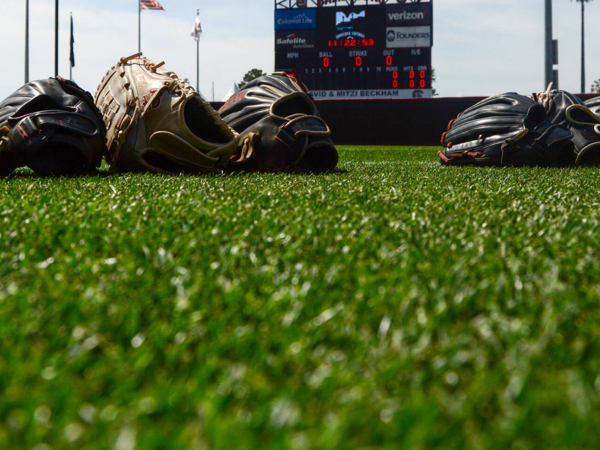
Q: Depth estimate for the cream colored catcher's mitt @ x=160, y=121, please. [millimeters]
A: 1560 millimeters
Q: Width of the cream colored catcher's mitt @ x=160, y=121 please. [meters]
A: 0.205 meters
